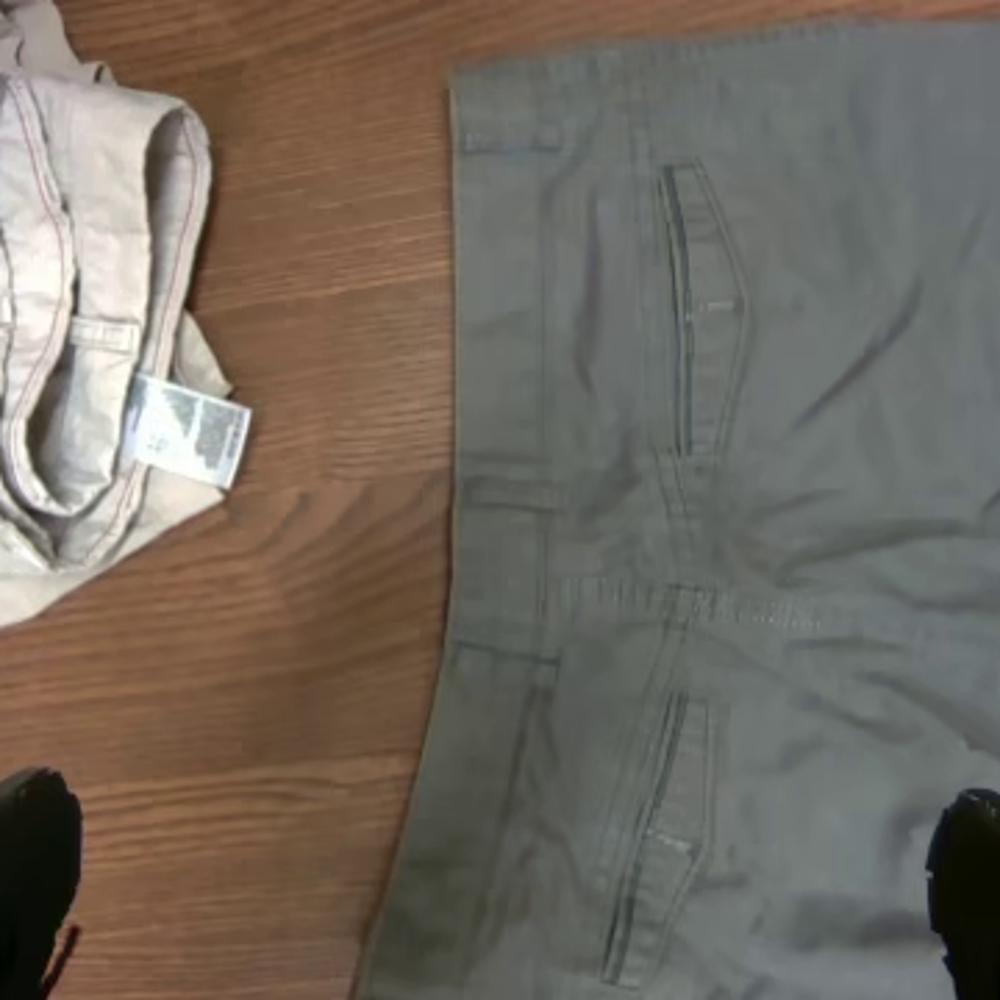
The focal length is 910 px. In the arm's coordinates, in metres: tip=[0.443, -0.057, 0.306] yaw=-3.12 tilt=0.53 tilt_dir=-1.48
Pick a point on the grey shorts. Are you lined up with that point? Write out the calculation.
Grey shorts: at (926, 487)
Where the gripper would land: (539, 630)
Gap right in the picture ~ 0.171 m
Gap up in the picture ~ 0.064 m
Picture right, in the arm's axes = (cos(yaw), sin(yaw)) = (cos(-3.12), sin(-3.12)) = (-1.000, -0.022)
Picture up, in the arm's axes = (-sin(yaw), cos(yaw)) = (0.022, -1.000)
Move = gap right * picture right + gap up * picture up = 0.171 * (-1.000, -0.022) + 0.064 * (0.022, -1.000) = (-0.170, -0.068) m
Goal = tip + move = (0.443, -0.057) + (-0.170, -0.068) = (0.273, -0.125) m
Distance to move = sqrt((-0.170)**2 + (-0.068)**2) = 0.183 m
Lined up (within 0.02 m)? 0.183 >= 0.02, so no
